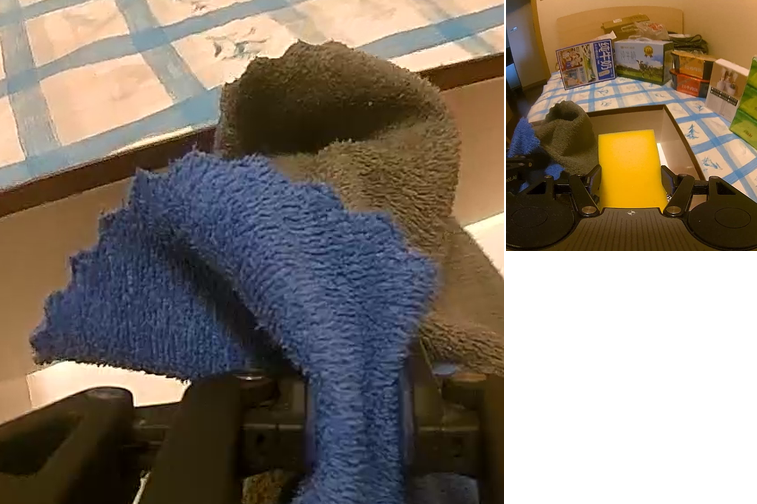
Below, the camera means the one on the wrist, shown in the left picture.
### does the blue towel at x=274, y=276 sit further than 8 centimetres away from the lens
Yes

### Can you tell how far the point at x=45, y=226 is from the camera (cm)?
It's 25.7 centimetres away.

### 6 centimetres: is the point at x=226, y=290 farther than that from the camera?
Yes

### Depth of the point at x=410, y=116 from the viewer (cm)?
18.4 centimetres from the camera.

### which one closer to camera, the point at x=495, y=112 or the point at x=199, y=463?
The point at x=199, y=463, I think.

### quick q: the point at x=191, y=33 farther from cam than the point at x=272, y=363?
Yes

